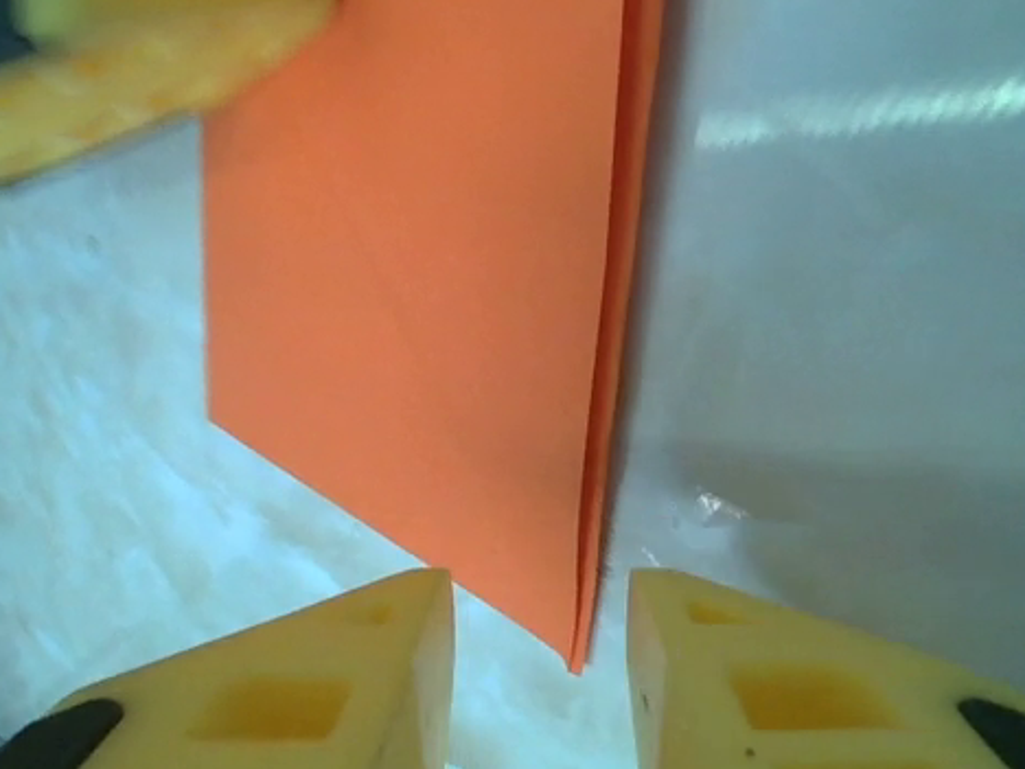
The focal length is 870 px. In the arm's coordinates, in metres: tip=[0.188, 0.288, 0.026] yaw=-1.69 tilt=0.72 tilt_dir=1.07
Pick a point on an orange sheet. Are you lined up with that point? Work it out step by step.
Orange sheet: pixel (421, 196)
Spot straight below the gripper: (631, 545)
Gap right in the picture ≈ -0.034 m
Gap up in the picture ≈ 0.041 m
Picture right, in the arm's axes = (cos(yaw), sin(yaw)) = (cos(-1.69), sin(-1.69)) = (-0.119, -0.993)
Picture up, in the arm's axes = (-sin(yaw), cos(yaw)) = (0.993, -0.119)
Move = gap right · picture right + gap up · picture up = -0.034 · (-0.119, -0.993) + 0.041 · (0.993, -0.119) = (0.045, 0.029) m
New position = tip + move = (0.188, 0.288) + (0.045, 0.029) = (0.233, 0.317) m
Length of the move = √(0.045² + 0.029²) = 0.054 m
Lined up (within 0.02 m)? 0.054 ≥ 0.02, so no
